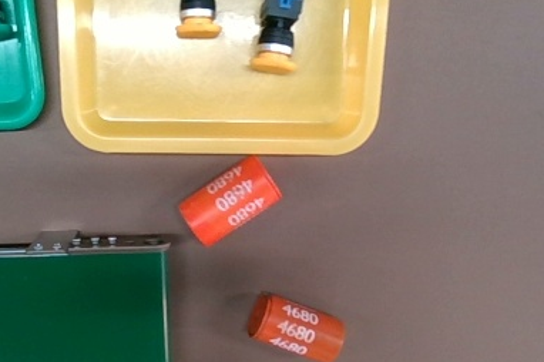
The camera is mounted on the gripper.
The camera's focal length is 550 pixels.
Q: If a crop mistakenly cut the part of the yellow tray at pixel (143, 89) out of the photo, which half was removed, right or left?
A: left
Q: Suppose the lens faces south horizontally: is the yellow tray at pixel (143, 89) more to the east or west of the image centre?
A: east
